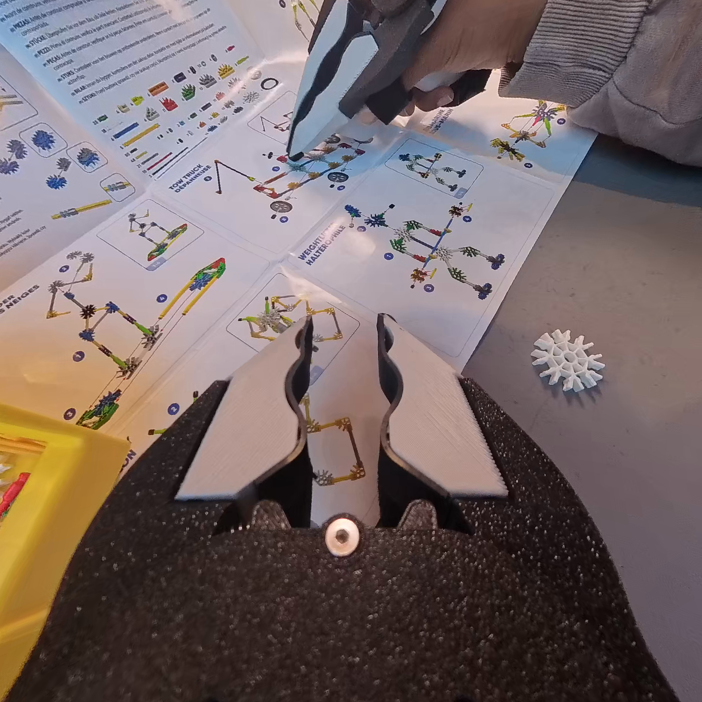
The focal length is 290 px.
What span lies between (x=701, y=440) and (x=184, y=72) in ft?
1.517

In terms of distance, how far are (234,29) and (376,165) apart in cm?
20.3

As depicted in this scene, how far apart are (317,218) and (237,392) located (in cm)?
18.4

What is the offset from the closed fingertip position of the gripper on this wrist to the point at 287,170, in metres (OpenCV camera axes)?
(-0.055, -0.143, 0.105)

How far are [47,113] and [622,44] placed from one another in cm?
40.6

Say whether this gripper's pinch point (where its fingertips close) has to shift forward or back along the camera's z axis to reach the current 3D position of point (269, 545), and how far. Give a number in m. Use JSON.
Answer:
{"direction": "back", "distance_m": 0.102}

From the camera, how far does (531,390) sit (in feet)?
0.566

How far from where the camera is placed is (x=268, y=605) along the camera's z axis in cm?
4.4

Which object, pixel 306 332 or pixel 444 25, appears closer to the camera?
pixel 306 332

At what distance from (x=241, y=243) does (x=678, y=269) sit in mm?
314

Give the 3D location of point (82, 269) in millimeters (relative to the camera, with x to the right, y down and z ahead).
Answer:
(-193, -59, 212)

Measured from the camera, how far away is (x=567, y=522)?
0.058m

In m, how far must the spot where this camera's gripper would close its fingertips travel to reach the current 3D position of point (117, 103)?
0.275

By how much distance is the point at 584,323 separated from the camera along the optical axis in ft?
0.625

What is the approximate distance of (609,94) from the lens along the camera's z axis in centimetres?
22.3

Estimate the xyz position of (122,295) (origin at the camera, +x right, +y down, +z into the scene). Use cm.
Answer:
(-15.7, -3.8, 20.2)

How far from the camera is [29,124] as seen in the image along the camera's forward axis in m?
0.206

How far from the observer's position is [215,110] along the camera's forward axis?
27.9cm

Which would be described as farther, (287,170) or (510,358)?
(287,170)

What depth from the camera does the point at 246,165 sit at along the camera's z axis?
261mm

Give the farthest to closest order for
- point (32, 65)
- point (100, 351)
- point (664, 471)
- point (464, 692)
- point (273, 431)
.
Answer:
point (32, 65) → point (100, 351) → point (664, 471) → point (273, 431) → point (464, 692)

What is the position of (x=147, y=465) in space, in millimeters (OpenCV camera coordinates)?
(-47, 27, 68)

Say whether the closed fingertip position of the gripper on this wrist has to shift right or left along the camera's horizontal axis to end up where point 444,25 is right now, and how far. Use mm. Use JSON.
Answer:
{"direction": "right", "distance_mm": 60}

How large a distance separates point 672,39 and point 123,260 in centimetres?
40.0

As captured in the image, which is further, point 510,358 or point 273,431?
point 510,358

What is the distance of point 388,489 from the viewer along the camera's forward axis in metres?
0.077

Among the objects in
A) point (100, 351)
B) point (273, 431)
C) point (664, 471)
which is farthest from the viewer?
point (100, 351)
